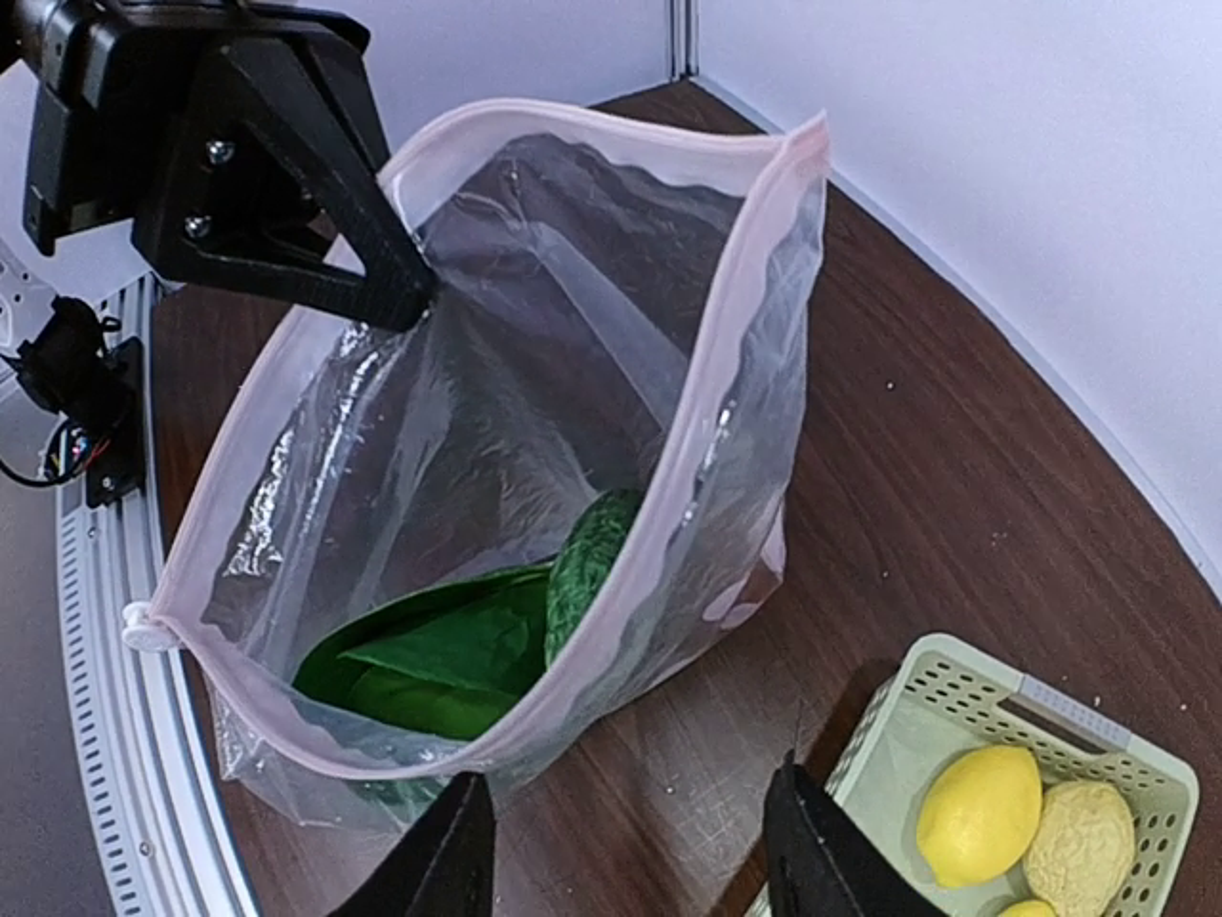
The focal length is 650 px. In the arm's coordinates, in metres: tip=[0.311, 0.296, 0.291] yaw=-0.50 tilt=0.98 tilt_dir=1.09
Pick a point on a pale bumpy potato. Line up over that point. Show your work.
Pale bumpy potato: pixel (1083, 849)
Spot straight below the gripper: (648, 817)
Offset right in the picture ~ 0.227 m
Offset up in the picture ~ -0.053 m
Picture right, in the arm's axes = (cos(yaw), sin(yaw)) = (cos(-0.50), sin(-0.50)) = (0.878, -0.479)
Picture up, in the arm's axes = (-sin(yaw), cos(yaw)) = (0.479, 0.878)
Move = offset right * picture right + offset up * picture up = 0.227 * (0.878, -0.479) + (-0.053) * (0.479, 0.878) = (0.174, -0.155) m
Goal = tip + move = (0.311, 0.296) + (0.174, -0.155) = (0.485, 0.141) m
Length of the move = sqrt(0.174**2 + (-0.155)**2) = 0.233 m
Already lined up (within 0.02 m)? 0.233 >= 0.02, so no
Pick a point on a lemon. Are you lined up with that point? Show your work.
Lemon: pixel (978, 822)
Spot straight below the gripper: (648, 817)
Offset right in the picture ~ 0.170 m
Offset up in the picture ~ -0.025 m
Picture right, in the arm's axes = (cos(yaw), sin(yaw)) = (cos(-0.50), sin(-0.50)) = (0.878, -0.479)
Picture up, in the arm's axes = (-sin(yaw), cos(yaw)) = (0.479, 0.878)
Move = offset right * picture right + offset up * picture up = 0.170 * (0.878, -0.479) + (-0.025) * (0.479, 0.878) = (0.137, -0.103) m
Goal = tip + move = (0.311, 0.296) + (0.137, -0.103) = (0.448, 0.193) m
Length of the move = sqrt(0.137**2 + (-0.103)**2) = 0.171 m
Lined up (within 0.02 m)? 0.171 >= 0.02, so no
